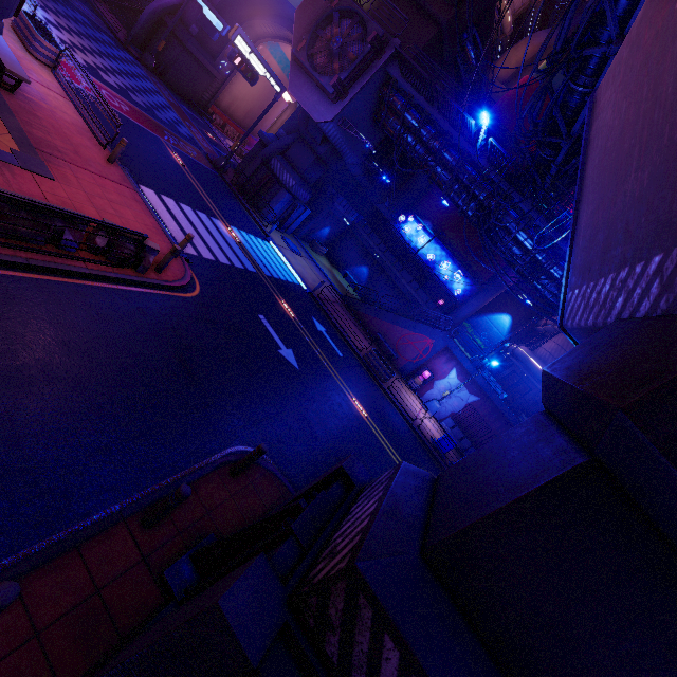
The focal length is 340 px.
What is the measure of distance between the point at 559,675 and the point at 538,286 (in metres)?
20.0

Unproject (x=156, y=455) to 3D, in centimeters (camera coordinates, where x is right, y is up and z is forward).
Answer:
(-362, -232, 672)

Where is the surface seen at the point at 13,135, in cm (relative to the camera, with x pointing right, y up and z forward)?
(-906, 564, 943)

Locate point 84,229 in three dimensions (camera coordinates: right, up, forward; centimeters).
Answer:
(-613, 264, 816)

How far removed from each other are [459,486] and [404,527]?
3.13 feet

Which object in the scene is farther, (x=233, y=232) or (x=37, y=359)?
(x=233, y=232)

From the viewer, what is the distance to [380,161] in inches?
1142

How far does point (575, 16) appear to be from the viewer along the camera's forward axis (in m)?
42.3

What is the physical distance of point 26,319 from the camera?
6508 millimetres

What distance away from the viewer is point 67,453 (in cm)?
555

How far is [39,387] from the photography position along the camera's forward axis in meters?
5.89

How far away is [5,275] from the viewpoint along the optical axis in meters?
6.77

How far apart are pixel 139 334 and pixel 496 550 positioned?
862 cm

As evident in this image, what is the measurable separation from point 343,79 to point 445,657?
24.3 m

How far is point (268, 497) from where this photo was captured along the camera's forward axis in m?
7.96

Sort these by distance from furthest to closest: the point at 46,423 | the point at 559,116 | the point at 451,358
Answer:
the point at 451,358, the point at 559,116, the point at 46,423

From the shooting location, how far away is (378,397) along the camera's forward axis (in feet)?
63.9

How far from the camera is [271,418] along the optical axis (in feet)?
34.1

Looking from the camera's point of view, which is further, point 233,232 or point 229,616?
point 233,232

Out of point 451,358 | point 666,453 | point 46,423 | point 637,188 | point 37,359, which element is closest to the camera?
point 666,453

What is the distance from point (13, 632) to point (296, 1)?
3804 centimetres

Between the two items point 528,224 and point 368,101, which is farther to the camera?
point 368,101

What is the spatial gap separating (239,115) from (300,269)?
29078 millimetres
